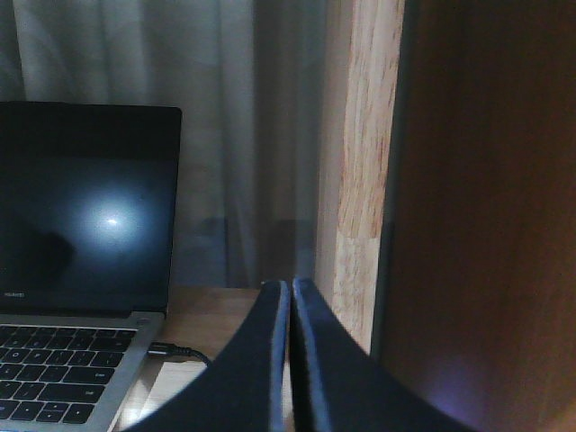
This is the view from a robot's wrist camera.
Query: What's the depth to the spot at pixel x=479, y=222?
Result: Around 0.408 m.
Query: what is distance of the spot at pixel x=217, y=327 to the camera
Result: Its depth is about 0.502 m.
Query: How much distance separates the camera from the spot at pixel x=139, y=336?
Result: The depth is 0.428 m.
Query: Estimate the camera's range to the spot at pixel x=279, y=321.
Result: The depth is 0.093 m.
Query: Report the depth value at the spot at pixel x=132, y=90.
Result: Depth: 0.591 m.
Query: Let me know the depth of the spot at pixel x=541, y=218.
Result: Maybe 0.342 m.
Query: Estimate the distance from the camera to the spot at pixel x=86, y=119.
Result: Somewhere near 0.505 m.
